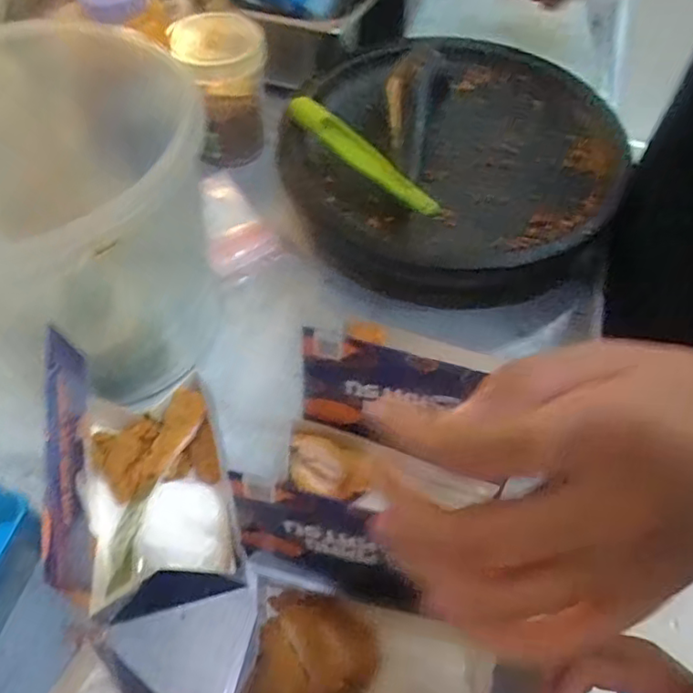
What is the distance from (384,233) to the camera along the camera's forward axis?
60.9 cm

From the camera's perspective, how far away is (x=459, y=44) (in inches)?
28.95

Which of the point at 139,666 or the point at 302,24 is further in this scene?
the point at 302,24

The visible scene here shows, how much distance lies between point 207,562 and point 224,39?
55.5 cm

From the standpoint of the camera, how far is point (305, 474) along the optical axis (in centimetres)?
48.1

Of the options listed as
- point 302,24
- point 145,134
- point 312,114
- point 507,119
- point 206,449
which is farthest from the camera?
point 507,119

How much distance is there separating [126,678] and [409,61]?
0.665 metres

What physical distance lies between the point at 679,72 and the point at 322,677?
114.2 cm

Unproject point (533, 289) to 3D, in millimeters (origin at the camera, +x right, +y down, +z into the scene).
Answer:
(187, -57, 610)

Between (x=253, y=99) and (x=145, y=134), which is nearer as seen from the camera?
(x=145, y=134)

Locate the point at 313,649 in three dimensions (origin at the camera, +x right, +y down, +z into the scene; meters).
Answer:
(-0.023, 0.208, 0.419)

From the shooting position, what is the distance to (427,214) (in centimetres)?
60.8

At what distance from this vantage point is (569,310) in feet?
2.061

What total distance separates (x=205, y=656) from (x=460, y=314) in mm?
381

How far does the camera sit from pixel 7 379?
52.4 cm

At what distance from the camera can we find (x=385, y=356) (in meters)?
0.419

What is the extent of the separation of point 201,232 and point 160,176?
0.068 metres

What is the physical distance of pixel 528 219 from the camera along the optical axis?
61.3 cm

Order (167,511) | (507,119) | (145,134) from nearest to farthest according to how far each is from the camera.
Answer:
(167,511)
(145,134)
(507,119)

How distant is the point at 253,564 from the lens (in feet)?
1.579

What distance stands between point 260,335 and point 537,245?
290 mm

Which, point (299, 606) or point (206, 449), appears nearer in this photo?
point (299, 606)

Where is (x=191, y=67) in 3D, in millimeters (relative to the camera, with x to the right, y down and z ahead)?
(-164, -293, 645)
